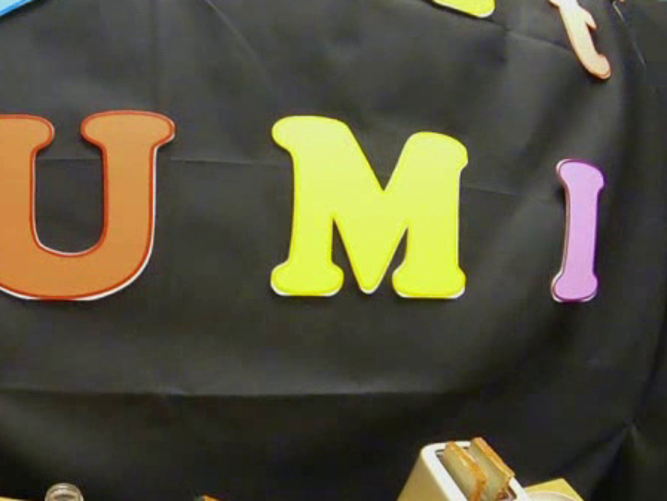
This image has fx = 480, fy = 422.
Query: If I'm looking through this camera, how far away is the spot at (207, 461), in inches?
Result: Around 25.2 in.
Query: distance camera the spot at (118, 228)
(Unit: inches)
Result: It's roughly 22.9 in from the lens.
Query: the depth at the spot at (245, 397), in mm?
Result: Roughly 653 mm.
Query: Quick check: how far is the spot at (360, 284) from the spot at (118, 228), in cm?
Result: I'd say 36.4 cm.
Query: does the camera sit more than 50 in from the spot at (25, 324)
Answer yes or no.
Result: No.
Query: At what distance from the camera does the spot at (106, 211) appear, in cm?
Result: Its depth is about 57.4 cm.
